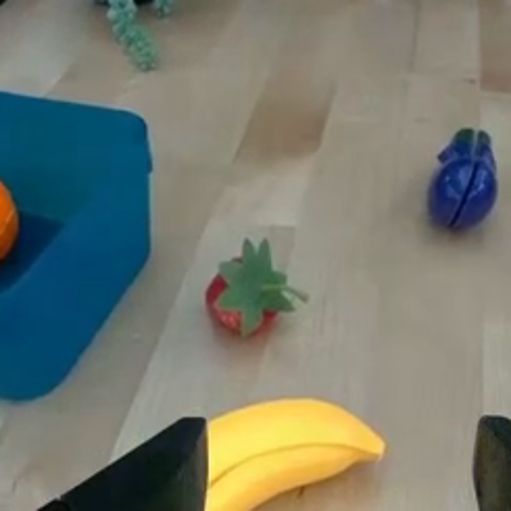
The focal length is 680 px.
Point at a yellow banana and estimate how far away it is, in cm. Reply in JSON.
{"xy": [278, 464], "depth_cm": 22.2}
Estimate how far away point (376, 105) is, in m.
0.42
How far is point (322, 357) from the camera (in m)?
0.29
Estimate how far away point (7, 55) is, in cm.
48.1
